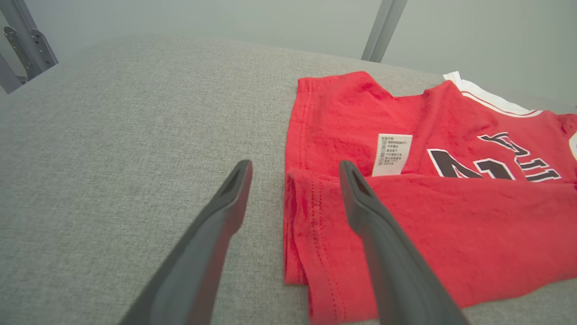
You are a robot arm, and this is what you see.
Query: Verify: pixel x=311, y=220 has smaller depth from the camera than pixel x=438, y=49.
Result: yes
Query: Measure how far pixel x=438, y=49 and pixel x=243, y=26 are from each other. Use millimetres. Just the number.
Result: 628
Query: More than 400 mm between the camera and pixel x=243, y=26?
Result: yes
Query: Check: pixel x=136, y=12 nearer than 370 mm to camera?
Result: no
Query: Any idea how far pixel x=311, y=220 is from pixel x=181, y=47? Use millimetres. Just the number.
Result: 325
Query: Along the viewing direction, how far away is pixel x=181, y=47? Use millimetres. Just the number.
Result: 324
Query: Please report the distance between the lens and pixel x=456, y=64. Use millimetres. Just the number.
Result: 740
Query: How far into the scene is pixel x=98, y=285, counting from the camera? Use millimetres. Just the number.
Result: 113
